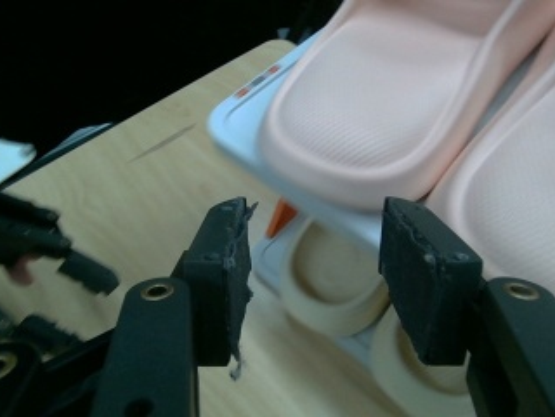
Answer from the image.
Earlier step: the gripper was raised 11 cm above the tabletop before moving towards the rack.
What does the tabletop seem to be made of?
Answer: Light wood or wood laminate
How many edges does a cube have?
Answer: Twelve
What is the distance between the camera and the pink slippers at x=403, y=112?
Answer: Around 20.1cm.
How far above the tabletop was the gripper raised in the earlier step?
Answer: The gripper was raised 11 cm above the tabletop.
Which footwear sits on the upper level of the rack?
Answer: The pale pink slippers
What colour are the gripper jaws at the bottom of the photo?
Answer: Black
